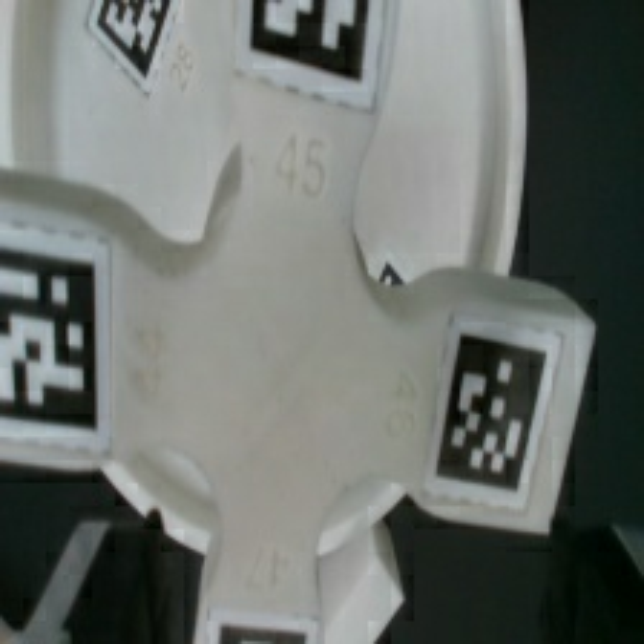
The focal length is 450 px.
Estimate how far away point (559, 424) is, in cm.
10.0
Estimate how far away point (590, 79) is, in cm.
20.3
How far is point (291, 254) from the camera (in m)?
0.085
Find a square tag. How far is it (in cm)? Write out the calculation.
Pixel: (498, 378)
Edge pixels: (440, 405), (542, 422)
Size in pixels = √((542 − 440)² + (422 − 405)²) = 103 px
True size ≈ 2.3 cm
Depth = focal length × true size ÷ size in pixels = 450 × 2.3 ÷ 103 = 10.0 cm
